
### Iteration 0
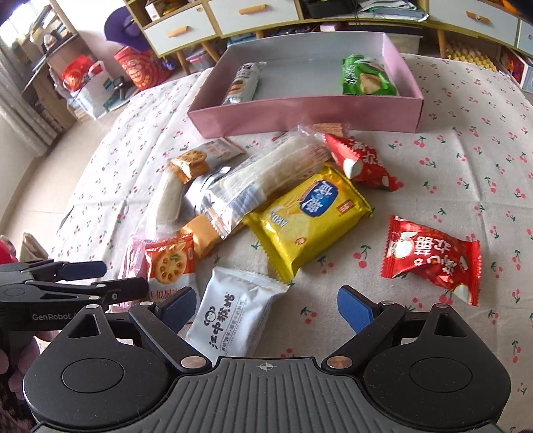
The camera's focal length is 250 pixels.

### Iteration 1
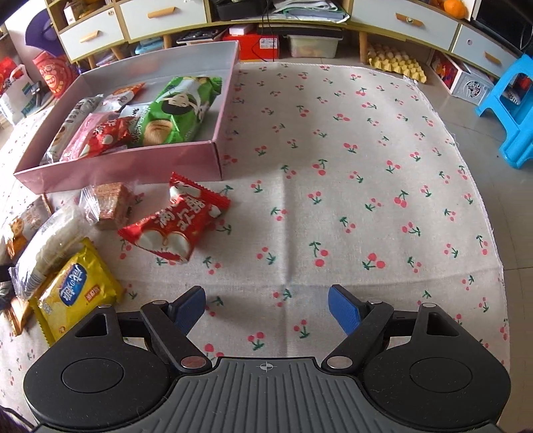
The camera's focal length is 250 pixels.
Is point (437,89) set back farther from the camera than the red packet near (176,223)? Yes.
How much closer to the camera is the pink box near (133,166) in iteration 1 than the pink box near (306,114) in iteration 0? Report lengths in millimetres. 53 mm.
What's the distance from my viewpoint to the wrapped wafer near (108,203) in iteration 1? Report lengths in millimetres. 171 mm.
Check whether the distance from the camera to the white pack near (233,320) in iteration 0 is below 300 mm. Yes.
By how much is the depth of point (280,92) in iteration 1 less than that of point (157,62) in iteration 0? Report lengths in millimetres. 872 mm.
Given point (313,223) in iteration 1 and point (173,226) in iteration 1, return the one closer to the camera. Point (173,226) in iteration 1.
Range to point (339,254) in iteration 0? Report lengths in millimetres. 184 mm.
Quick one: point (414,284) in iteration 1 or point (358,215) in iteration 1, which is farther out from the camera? Point (358,215) in iteration 1.
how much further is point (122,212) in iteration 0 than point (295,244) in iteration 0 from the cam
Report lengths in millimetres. 98 mm.
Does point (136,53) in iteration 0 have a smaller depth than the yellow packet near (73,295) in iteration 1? No.
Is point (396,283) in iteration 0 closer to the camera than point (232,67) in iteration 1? Yes.
